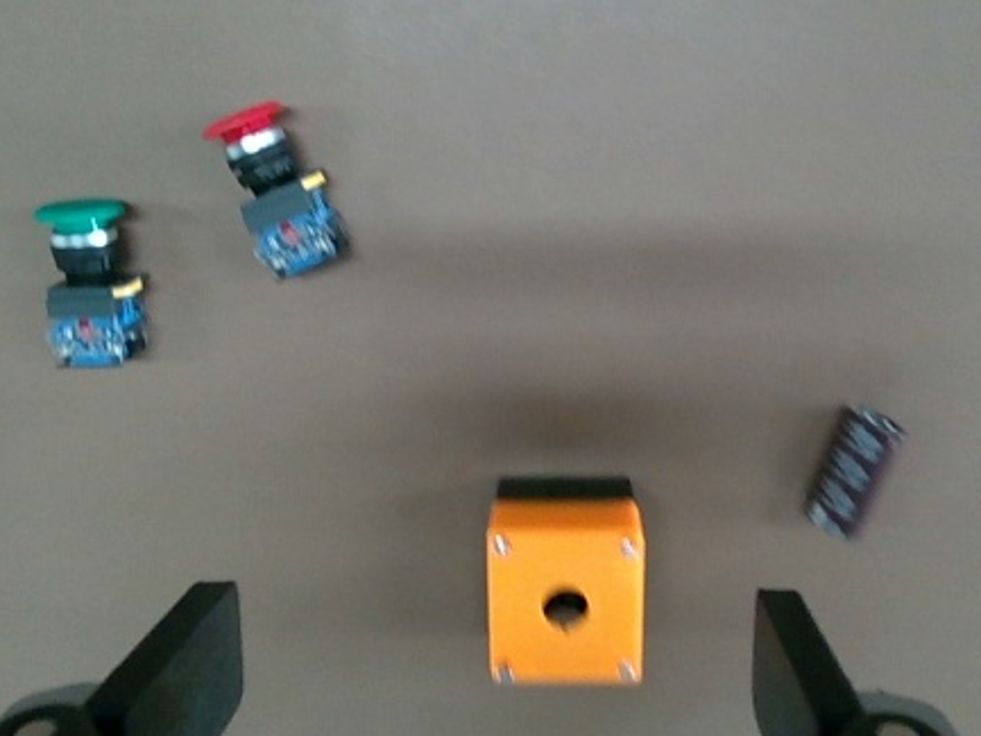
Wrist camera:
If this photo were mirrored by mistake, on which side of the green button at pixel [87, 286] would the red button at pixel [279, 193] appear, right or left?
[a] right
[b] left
[b]
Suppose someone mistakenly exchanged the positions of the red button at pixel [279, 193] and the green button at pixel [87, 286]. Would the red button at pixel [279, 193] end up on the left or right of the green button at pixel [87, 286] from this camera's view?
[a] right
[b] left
[b]
